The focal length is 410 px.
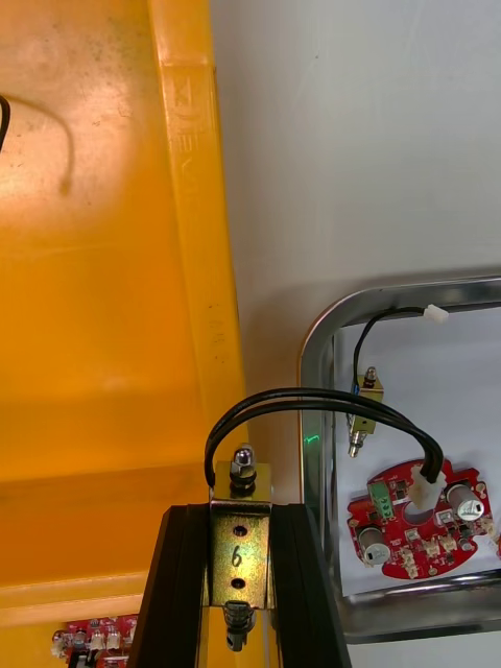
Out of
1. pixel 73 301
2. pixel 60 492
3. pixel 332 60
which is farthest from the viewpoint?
pixel 60 492

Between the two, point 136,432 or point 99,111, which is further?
point 136,432

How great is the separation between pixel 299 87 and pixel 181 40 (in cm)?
8.1

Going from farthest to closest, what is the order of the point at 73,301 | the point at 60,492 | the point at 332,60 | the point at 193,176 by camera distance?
the point at 60,492 → the point at 73,301 → the point at 332,60 → the point at 193,176

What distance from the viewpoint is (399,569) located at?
0.273 m

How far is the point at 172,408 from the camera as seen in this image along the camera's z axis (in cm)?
23.3

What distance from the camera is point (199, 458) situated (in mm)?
246

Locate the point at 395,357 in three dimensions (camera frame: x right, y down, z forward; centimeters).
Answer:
(8.6, 1.9, 22.7)

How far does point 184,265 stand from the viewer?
138 millimetres

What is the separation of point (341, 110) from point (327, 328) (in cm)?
9.8

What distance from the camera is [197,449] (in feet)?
0.799

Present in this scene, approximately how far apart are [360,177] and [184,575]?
179 mm

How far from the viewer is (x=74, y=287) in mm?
203

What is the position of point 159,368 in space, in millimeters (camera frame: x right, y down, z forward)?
(-44, 24, 223)

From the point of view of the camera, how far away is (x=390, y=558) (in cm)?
27.1

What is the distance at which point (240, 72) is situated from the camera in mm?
175

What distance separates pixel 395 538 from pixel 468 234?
0.196 metres

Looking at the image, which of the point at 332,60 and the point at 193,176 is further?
the point at 332,60

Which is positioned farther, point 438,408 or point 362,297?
point 438,408

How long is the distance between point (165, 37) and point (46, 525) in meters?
0.228

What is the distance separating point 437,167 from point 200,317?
13.9 centimetres

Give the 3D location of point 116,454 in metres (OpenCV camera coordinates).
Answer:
(-0.073, 0.077, 0.242)

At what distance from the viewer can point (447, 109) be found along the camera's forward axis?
7.29 inches
